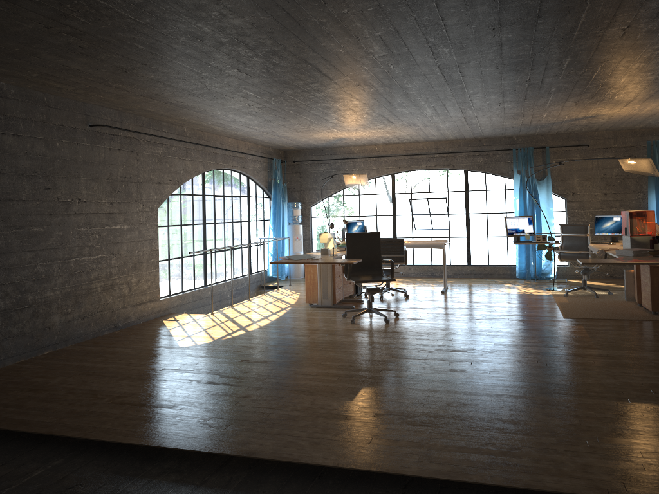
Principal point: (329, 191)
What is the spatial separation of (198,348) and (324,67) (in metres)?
2.91

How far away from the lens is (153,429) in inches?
135

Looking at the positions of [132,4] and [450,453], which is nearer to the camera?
[450,453]

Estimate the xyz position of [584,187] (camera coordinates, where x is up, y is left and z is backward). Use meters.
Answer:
(0.07, -4.37, -9.76)

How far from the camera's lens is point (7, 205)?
5076 millimetres

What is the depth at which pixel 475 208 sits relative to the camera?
71.4 ft

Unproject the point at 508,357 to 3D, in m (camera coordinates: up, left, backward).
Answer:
(-1.41, -1.53, -4.84)

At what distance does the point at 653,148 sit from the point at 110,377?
8.84 m

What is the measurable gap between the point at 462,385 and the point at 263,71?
3.01 m

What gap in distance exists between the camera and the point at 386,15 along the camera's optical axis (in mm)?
3581

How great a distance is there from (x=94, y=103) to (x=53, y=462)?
3.98 meters

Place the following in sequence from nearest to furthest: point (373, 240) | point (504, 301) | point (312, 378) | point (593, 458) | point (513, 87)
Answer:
point (593, 458) < point (312, 378) < point (513, 87) < point (373, 240) < point (504, 301)

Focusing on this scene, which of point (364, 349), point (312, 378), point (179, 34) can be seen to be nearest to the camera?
point (179, 34)

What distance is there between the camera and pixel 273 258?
10332 millimetres

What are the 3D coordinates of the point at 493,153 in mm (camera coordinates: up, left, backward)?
(692, -2946, -10217)

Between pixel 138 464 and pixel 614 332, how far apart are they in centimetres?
466

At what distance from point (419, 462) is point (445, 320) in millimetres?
3736

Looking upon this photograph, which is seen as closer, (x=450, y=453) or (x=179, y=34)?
(x=450, y=453)

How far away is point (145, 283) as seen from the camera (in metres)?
6.96

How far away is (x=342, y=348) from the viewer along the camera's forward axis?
5.32m

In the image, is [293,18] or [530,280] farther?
[530,280]

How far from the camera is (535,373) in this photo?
436cm

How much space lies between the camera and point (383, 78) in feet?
17.4
